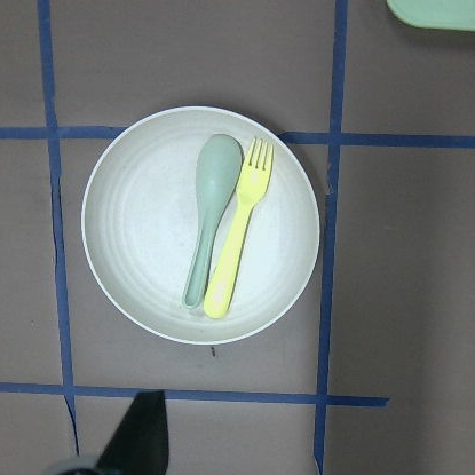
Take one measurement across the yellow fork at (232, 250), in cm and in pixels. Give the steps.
True size ~ 15.6 cm
Edge pixels: (214, 318), (264, 141)
Size in the image = sqrt((264 - 214)**2 + (318 - 141)**2) = 184 px
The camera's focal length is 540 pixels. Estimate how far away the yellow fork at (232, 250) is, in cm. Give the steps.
Depth = focal length * true size / size in the image = 540 * 15.6 / 184 = 45.8 cm
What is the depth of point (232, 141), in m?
0.435
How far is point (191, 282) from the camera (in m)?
0.467
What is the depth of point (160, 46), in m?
0.429
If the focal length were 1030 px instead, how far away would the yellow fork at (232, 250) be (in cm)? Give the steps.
Depth = focal length * true size / size in the image = 1030 * 15.6 / 184 = 87.3 cm
